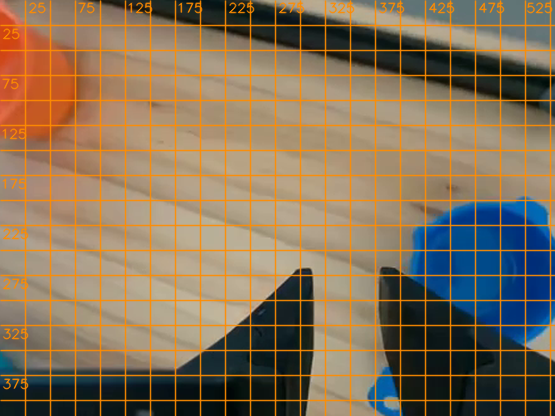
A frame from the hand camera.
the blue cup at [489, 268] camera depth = 25.7 centimetres
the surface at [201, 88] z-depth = 31.1 centimetres
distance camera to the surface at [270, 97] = 29.9 centimetres
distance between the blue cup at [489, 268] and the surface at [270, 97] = 19.4 centimetres
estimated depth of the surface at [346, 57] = 28.3 centimetres
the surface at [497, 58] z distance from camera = 25.0 centimetres
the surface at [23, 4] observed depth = 35.0 centimetres
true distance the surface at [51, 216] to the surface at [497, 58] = 34.6 centimetres
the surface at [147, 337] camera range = 30.8 centimetres
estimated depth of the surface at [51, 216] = 33.2 centimetres
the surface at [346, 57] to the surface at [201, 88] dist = 11.1 centimetres
